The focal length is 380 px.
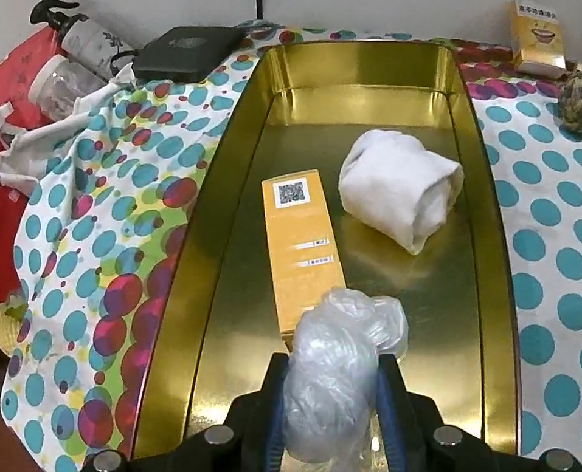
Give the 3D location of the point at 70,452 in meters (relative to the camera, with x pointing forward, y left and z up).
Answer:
(0.178, 0.146, -0.132)

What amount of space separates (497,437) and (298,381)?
9.7 cm

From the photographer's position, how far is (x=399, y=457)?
68 mm

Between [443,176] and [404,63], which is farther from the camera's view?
[404,63]

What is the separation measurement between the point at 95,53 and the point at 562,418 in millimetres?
585

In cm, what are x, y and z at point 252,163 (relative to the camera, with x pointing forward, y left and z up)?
(27.4, 2.9, 5.4)

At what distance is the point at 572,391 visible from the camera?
0.146 m

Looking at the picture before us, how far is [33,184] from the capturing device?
13.33 inches

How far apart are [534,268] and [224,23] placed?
440 mm

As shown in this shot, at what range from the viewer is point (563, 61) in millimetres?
269

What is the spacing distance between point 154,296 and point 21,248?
20.5cm

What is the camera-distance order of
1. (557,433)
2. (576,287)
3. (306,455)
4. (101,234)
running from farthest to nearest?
1. (101,234)
2. (576,287)
3. (557,433)
4. (306,455)

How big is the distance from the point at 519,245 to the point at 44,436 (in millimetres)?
341

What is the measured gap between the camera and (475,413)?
0.152 metres

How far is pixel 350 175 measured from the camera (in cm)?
19.7

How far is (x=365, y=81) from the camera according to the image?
303 mm

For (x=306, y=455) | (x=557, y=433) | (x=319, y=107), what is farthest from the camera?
(x=319, y=107)

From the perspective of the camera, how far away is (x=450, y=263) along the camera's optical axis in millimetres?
201

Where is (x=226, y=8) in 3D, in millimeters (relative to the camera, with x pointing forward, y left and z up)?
(399, 87, 285)

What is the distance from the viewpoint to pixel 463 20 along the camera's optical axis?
0.337m

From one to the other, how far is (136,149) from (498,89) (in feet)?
1.135

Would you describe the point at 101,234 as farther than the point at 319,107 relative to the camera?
No

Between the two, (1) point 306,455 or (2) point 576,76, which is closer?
(1) point 306,455
